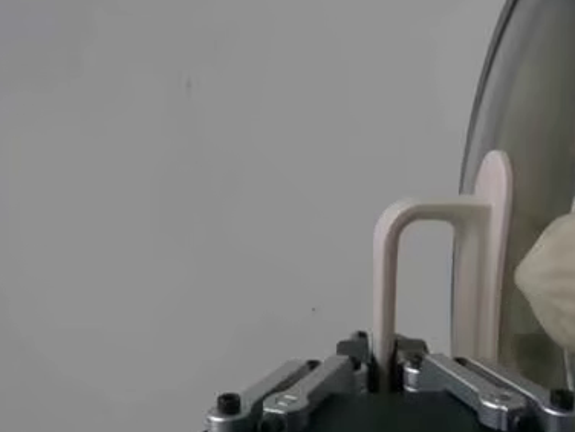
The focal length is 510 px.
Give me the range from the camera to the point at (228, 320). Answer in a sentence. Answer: The point at (228, 320) lies at roughly 55.0 centimetres from the camera.
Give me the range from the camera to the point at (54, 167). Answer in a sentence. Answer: The point at (54, 167) lies at roughly 55.0 centimetres from the camera.
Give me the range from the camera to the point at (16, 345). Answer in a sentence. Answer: The point at (16, 345) lies at roughly 57.7 centimetres from the camera.
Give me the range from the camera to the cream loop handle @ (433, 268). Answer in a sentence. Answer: The cream loop handle @ (433, 268) lies at roughly 51.9 centimetres from the camera.
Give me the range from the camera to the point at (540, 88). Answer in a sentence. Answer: The point at (540, 88) lies at roughly 26.1 centimetres from the camera.
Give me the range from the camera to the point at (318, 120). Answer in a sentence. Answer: The point at (318, 120) lies at roughly 51.3 centimetres from the camera.
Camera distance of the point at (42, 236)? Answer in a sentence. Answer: Measured from the camera, the point at (42, 236) is 56.0 centimetres away.
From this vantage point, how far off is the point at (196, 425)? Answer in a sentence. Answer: The distance from the camera to the point at (196, 425) is 56.8 centimetres.
